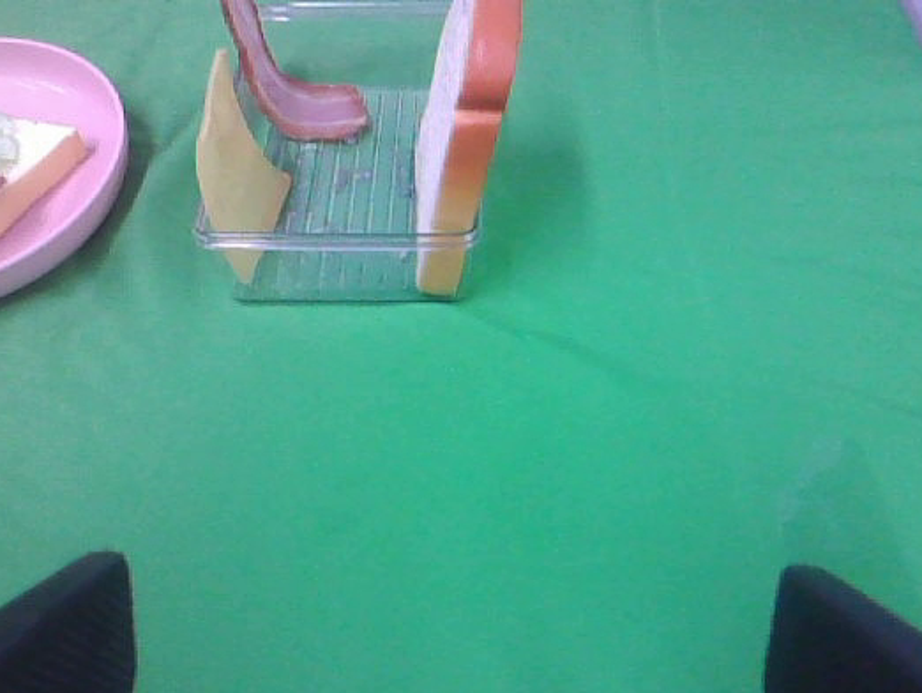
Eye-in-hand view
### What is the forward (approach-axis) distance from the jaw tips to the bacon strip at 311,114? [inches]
17.2 in.

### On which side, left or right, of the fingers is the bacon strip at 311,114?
Left.

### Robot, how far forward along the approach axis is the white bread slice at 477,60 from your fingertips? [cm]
26.9 cm.

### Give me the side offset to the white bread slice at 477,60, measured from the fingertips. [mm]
Right 13 mm.

